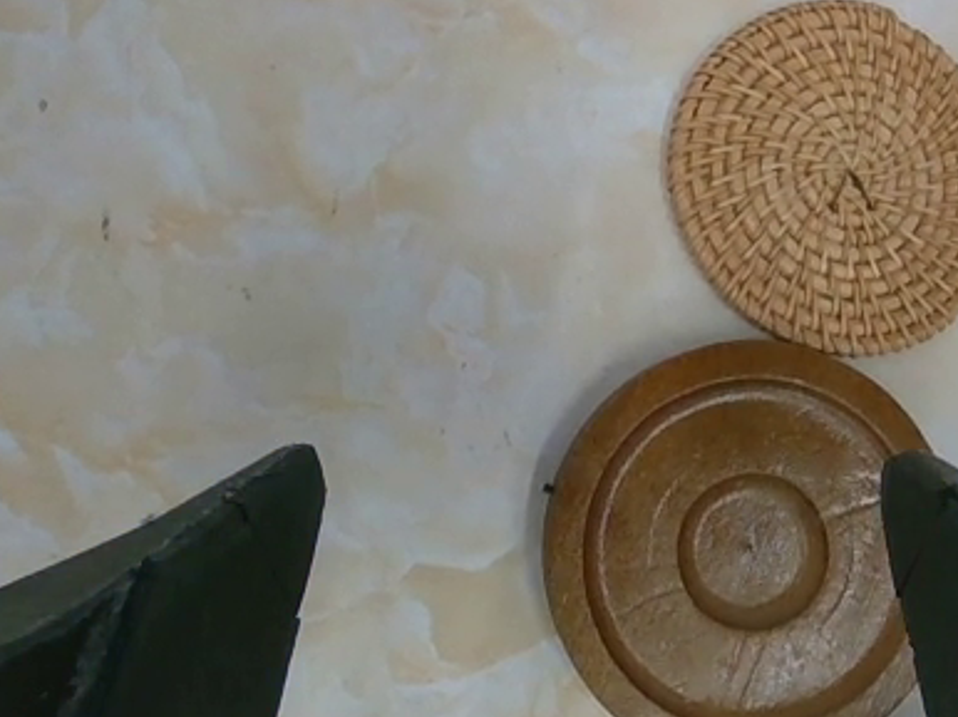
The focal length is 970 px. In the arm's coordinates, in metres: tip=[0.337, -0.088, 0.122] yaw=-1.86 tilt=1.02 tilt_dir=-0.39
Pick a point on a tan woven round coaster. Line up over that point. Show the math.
Tan woven round coaster: at (840, 182)
Where the gripper would land: (541, 481)
Gap right in the picture ≈ 0.080 m
Gap up in the picture ≈ 0.080 m
Picture right, in the arm's axes = (cos(yaw), sin(yaw)) = (cos(-1.86), sin(-1.86)) = (-0.285, -0.958)
Picture up, in the arm's axes = (-sin(yaw), cos(yaw)) = (0.958, -0.285)
Move = gap right × picture right + gap up × picture up = 0.080 × (-0.285, -0.958) + 0.080 × (0.958, -0.285) = (0.054, -0.099) m
New position = tip + move = (0.337, -0.088) + (0.054, -0.099) = (0.391, -0.187) m
Distance to move = √(0.054² + (-0.099)²) = 0.113 m
Already lined up (within 0.02 m)? 0.113 ≥ 0.02, so no
